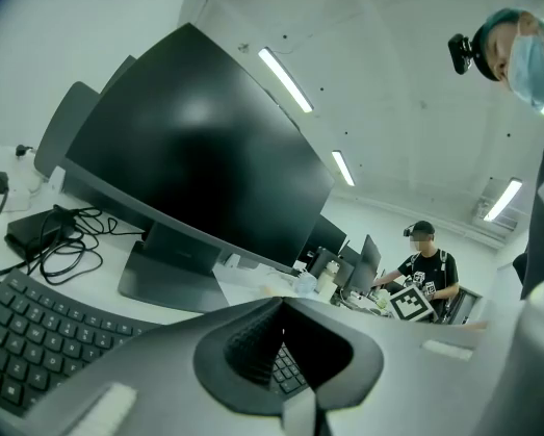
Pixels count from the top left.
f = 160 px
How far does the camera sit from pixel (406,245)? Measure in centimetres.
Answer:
311
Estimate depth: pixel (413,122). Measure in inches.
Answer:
71
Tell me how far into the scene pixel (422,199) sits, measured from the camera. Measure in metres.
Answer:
3.06
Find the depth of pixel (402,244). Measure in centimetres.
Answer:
319
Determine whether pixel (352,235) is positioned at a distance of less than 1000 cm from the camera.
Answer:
yep
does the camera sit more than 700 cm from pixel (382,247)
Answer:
nope
